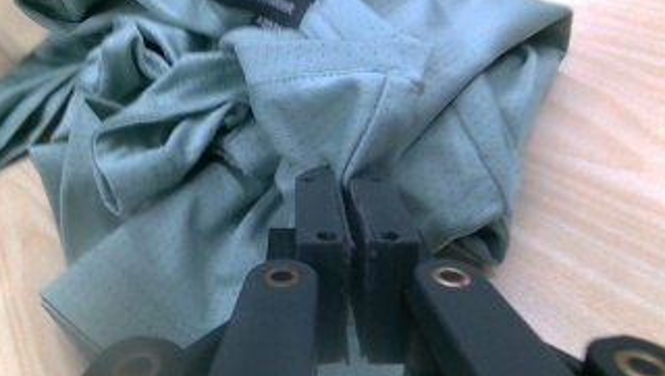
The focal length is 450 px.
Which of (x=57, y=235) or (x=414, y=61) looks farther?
(x=57, y=235)

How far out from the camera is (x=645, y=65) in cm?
19.0

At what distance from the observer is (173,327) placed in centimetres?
11.8

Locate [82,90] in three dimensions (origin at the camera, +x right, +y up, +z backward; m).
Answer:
(-0.097, 0.038, -0.167)

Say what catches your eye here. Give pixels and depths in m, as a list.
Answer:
- shirt (327, 84): 0.111 m

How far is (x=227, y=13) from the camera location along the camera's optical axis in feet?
0.561

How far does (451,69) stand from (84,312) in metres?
0.113

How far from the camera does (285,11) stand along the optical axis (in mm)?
162

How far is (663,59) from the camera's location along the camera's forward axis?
7.51 inches

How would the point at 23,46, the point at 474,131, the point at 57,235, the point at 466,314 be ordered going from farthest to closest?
the point at 23,46, the point at 57,235, the point at 474,131, the point at 466,314

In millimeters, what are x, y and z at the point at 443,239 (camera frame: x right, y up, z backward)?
(26, -12, -110)

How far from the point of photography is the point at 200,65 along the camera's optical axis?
0.149 m

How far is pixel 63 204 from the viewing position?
13.2cm

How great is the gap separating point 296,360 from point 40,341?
12.7cm

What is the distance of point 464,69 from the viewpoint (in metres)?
0.123

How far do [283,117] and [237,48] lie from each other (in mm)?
32

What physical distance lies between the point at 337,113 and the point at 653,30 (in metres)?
0.171
